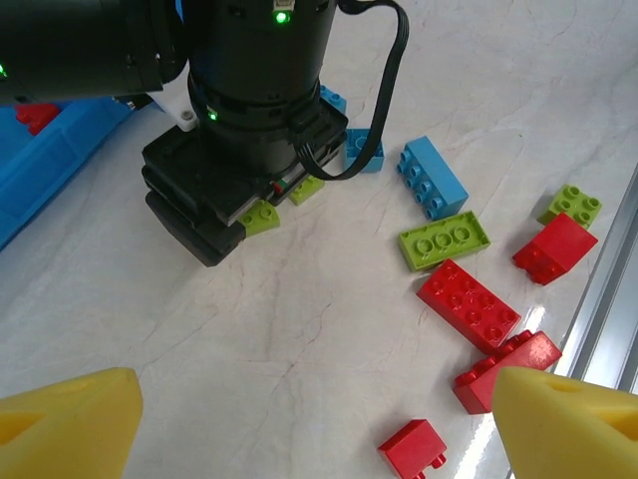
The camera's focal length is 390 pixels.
Ranking point <144, 348> and point <38, 44> by depth, the farther comes out as point <144, 348>.
Ranking point <237, 231> and point <317, 353> by depth, the farther comes out as point <317, 353>.
Ranking point <146, 32> and point <380, 250> by depth, the farther comes out as point <380, 250>.
Judging by eye, point <35, 292> is 29.4cm from the camera.
Straight-line distance, point <317, 353> to point <38, 44>: 22.8cm.
